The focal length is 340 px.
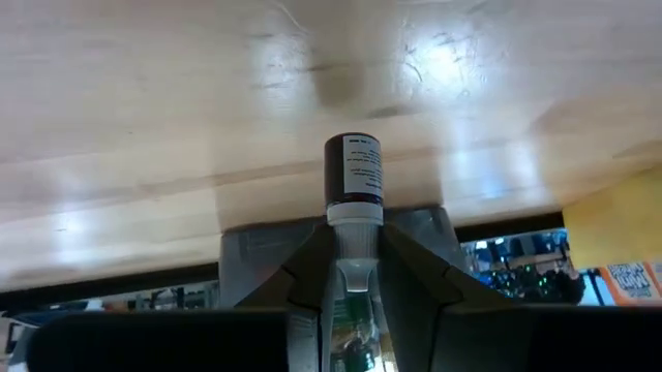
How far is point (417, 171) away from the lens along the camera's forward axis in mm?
186

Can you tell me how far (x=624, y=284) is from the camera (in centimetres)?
32.3

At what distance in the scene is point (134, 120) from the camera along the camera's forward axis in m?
0.10

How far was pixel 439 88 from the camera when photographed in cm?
11.2

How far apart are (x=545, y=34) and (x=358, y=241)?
0.08m

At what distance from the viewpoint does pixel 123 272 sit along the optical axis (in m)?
0.34

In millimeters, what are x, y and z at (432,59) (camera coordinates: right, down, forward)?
(30, -36, 96)

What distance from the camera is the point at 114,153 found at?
0.391 ft

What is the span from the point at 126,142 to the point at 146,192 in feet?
0.17

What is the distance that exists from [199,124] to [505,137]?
136mm

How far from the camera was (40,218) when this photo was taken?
168 millimetres

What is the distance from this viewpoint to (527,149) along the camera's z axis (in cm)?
18.1

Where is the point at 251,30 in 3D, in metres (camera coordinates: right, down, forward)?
(-0.018, -0.035, 0.077)

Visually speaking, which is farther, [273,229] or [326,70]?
[273,229]

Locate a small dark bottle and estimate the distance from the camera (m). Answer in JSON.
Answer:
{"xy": [355, 169], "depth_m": 0.104}

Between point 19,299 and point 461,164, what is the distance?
452 millimetres

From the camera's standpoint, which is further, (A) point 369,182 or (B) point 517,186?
(B) point 517,186
